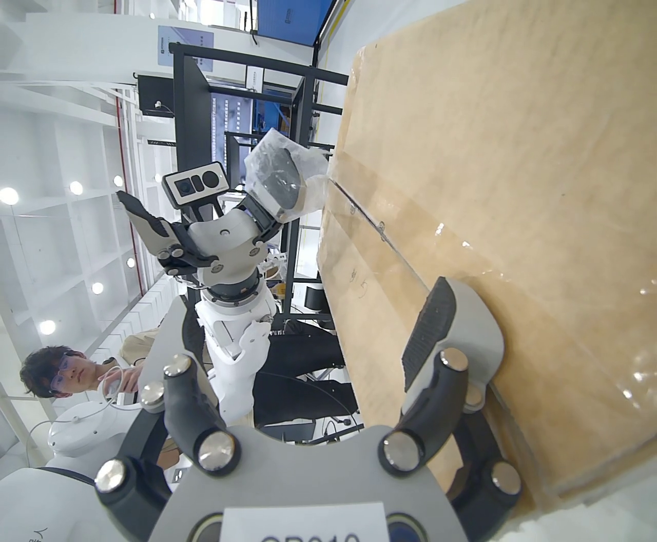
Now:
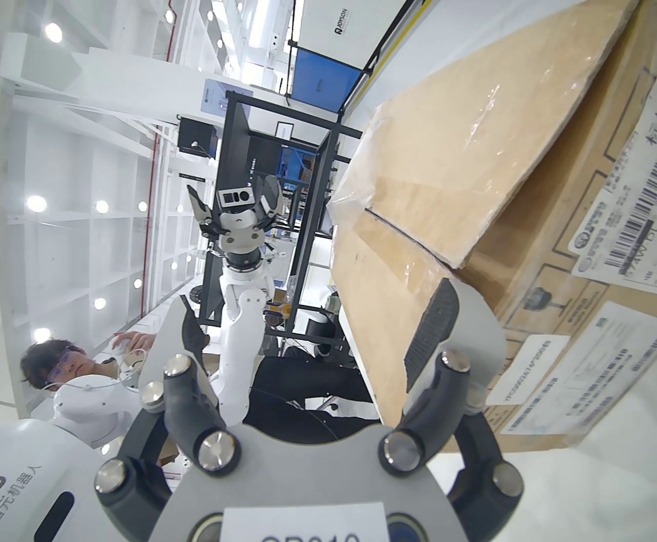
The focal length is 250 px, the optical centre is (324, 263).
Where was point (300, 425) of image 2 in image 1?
[307, 400]
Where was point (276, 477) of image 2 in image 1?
on the gripper
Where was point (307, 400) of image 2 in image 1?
[314, 372]
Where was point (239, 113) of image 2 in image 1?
[191, 69]
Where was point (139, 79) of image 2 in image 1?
[85, 39]
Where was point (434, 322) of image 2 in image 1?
on the gripper
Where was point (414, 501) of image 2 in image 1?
on the gripper
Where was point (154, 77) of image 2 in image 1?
[101, 33]
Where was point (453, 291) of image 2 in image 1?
on the gripper
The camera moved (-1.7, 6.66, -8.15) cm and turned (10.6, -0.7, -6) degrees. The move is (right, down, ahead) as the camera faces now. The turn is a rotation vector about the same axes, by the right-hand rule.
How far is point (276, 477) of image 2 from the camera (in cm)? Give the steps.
Same point in image 1: it moves with the camera, so can't triangulate
Depth by eye: about 5.3 cm
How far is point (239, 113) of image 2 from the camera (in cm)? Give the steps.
Same point in image 1: (191, 69)
Lens distortion: too large to triangulate
Depth by eye: about 79.0 cm
